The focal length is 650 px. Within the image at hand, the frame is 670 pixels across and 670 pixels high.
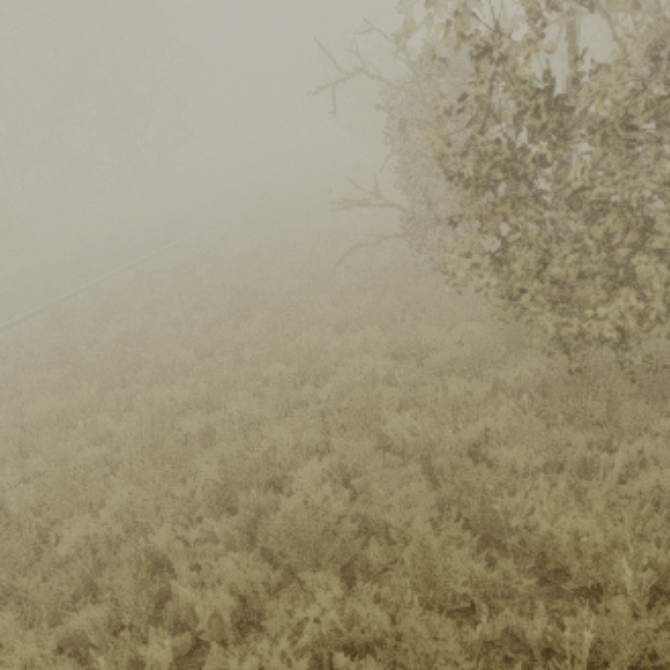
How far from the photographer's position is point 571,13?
745cm

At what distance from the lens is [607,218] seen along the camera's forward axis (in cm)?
603

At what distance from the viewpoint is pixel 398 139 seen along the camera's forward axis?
1243 centimetres

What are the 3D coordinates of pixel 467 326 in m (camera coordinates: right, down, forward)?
(1.89, -0.04, 9.89)

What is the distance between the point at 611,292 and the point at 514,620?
3212mm

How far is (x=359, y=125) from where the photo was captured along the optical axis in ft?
114

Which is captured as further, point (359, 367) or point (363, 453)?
point (359, 367)

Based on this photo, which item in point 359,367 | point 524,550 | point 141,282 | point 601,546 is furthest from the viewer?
point 141,282

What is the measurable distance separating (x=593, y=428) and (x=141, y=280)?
13.9 metres

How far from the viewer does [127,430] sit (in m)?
8.63

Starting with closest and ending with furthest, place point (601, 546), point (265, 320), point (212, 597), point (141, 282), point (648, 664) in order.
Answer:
point (648, 664), point (601, 546), point (212, 597), point (265, 320), point (141, 282)

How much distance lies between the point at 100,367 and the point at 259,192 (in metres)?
23.1

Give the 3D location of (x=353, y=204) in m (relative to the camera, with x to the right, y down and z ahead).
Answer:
(0.16, -1.40, 7.75)

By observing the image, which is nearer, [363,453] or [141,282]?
[363,453]

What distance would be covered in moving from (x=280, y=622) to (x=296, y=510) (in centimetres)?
148

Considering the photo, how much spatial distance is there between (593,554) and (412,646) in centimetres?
166

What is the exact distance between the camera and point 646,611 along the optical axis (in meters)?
4.36

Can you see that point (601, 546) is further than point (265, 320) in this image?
No

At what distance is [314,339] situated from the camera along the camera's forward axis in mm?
10802
